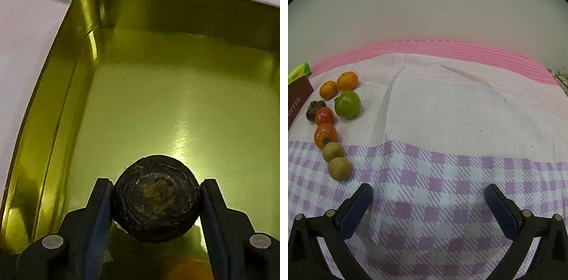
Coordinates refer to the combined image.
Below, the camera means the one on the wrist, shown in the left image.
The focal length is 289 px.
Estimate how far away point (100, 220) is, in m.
0.089
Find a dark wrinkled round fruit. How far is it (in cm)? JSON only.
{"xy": [156, 197], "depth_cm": 10.6}
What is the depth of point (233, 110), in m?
0.193
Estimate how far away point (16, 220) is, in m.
0.123
